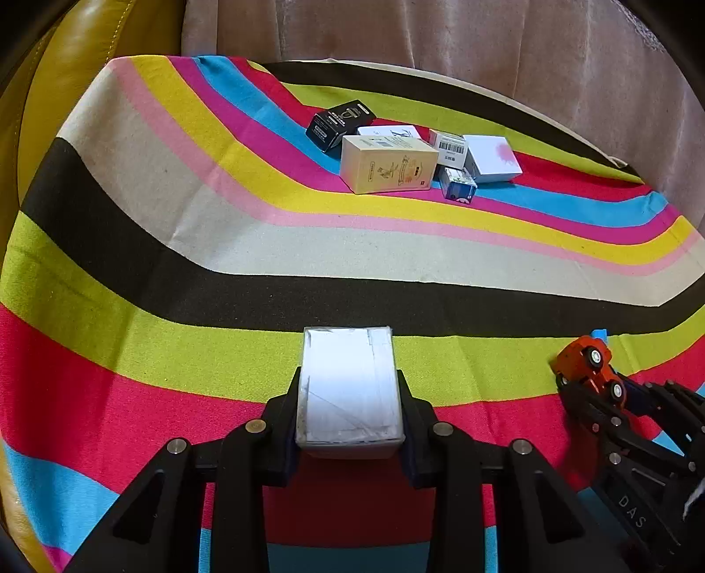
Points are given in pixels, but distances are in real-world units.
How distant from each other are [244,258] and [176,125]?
0.136 metres

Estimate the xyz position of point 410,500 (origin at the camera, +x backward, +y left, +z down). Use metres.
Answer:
(-0.097, -0.028, 0.091)

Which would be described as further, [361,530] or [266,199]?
[266,199]

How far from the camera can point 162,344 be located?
0.134 metres

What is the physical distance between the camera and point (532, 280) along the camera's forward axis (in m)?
0.200

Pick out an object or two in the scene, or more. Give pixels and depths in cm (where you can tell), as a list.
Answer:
- red toy truck [588, 361]
- barcode box [449, 147]: 27.8 cm
- blue box [459, 185]: 26.5 cm
- flat white box [388, 132]: 29.4 cm
- pinkish curtain [440, 31]
- yellow leather cushion [66, 88]

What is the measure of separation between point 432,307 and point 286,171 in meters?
0.199

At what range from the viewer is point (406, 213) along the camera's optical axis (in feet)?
0.818

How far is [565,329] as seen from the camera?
166 mm

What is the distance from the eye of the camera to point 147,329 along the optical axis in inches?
5.32

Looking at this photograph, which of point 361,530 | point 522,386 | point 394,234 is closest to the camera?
point 361,530

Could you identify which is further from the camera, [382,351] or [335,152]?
[335,152]

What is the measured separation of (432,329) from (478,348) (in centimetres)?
3.3

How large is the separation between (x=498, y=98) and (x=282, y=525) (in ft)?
1.765

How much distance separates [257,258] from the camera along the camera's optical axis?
191 millimetres

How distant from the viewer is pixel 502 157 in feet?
0.975

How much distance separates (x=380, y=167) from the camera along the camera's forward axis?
0.827 ft

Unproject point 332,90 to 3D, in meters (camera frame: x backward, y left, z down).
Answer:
(-0.303, 0.025, -0.303)
